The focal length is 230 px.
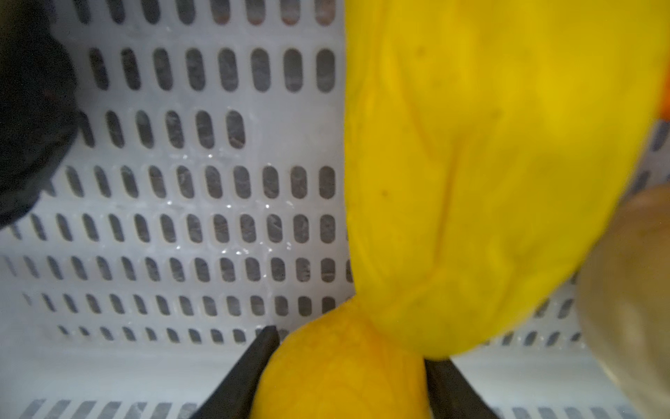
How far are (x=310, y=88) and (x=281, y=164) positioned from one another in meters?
0.024

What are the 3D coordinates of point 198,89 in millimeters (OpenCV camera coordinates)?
(-43, -33, 72)

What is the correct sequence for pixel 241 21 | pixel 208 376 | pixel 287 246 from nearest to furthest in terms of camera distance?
pixel 241 21 < pixel 287 246 < pixel 208 376

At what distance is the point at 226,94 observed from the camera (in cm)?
7.2

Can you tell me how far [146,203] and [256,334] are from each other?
0.067m

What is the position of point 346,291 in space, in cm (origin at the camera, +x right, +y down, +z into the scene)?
(0.3, 3.3, 9.7)

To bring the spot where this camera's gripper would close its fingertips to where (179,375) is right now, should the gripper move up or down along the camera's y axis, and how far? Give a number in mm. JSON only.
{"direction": "down", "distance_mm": 26}

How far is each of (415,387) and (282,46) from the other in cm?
9.7

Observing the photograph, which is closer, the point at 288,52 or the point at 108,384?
the point at 288,52

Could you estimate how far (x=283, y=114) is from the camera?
0.241 feet

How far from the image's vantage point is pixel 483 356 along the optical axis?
108mm

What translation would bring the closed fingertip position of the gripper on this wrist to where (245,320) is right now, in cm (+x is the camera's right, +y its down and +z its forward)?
(-4.0, -0.5, 0.8)

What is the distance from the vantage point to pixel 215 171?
0.263 feet

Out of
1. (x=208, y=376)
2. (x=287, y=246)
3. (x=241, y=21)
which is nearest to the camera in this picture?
(x=241, y=21)

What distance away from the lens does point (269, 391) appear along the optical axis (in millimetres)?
64

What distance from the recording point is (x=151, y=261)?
9.3 cm

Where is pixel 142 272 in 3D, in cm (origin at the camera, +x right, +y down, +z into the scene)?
(-7.9, 2.5, 9.5)

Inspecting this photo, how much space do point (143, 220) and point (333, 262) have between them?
0.237 feet

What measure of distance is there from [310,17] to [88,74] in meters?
0.069

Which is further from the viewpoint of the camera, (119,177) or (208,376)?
(208,376)

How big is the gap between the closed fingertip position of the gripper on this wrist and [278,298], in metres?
0.029

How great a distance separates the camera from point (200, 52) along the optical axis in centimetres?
6.9

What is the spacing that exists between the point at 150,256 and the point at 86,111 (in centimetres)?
5.0

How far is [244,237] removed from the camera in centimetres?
8.8

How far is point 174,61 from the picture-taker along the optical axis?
0.228 ft

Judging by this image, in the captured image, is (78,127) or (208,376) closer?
(78,127)

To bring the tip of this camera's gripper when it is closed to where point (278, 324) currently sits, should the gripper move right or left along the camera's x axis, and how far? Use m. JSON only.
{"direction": "left", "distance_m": 0.026}
